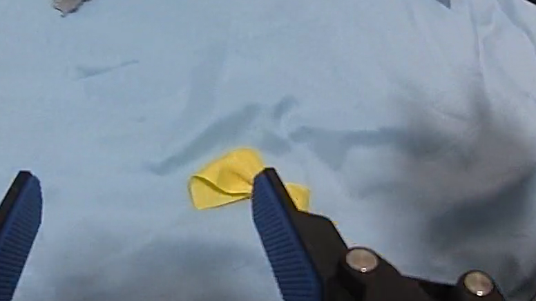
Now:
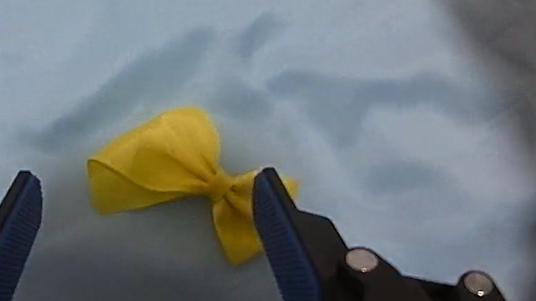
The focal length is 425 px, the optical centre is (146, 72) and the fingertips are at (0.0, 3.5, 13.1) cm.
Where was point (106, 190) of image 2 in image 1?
[202, 193]
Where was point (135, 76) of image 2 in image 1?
[215, 131]
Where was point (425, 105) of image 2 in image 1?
[388, 145]
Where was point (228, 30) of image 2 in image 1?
[267, 104]
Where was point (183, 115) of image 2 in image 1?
[244, 152]
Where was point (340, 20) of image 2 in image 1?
[333, 96]
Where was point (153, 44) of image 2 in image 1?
[225, 112]
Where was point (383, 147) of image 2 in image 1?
[361, 171]
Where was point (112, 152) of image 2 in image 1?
[205, 172]
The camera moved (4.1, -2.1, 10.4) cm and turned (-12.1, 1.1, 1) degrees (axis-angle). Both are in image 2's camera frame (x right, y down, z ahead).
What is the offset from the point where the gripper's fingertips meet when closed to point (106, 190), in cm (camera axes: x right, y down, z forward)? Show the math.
Same point in image 1: (202, 193)
Lens distortion: small
With the camera's turn undone = (202, 193) rotated by (12.1, -1.1, -1) degrees = (193, 99)
Shift in y = 99 - 190 = -91 px
Pixels from centre = 99 - 72 = 27 px
Depth = (focal length * move down - pixels from centre * move ahead) / shift = (425 * (-2.1) - 27 * 10.4) / (-91) = (-892.5 - 280.8) / (-91) = -1173.3 / (-91) = 12.9 cm
Right of the camera = (x - centre x) * depth / focal length = (106 - 146) * 12.9 / 425 = -1.2 cm
Down from the camera = (y - centre y) * depth / focal length = (190 - 72) * 12.9 / 425 = 3.6 cm
From the fingertips = (right, down, depth) - fingertips = (-1.2, 3.6, 12.9) - (0.0, 3.5, 13.1) = (-1.2, 0.1, -0.2) cm
Between the fingers? yes
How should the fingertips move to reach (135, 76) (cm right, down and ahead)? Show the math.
Same point in image 1: (215, 131)
Lens distortion: small
With the camera's turn undone = (215, 131) rotated by (12.1, -1.1, -1) degrees = (206, 40)
Shift in x = 206 - 135 = 71 px
Pixels from centre = 206 - 146 = 60 px
Depth = (focal length * move right - pixels from centre * move ahead) / shift = (425 * 4.1 - 60 * 10.4) / 71 = (1742.5 - 624) / 71 = 1118.5 / 71 = 15.8 cm
Right of the camera = (x - centre x) * depth / focal length = (135 - 146) * 15.8 / 425 = -0.4 cm
Down from the camera = (y - centre y) * depth / focal length = (76 - 72) * 15.8 / 425 = 0.1 cm
From the fingertips = (right, down, depth) - fingertips = (-0.4, 0.1, 15.8) - (0.0, 3.5, 13.1) = (-0.4, -3.4, 2.7) cm
Between the fingers? no
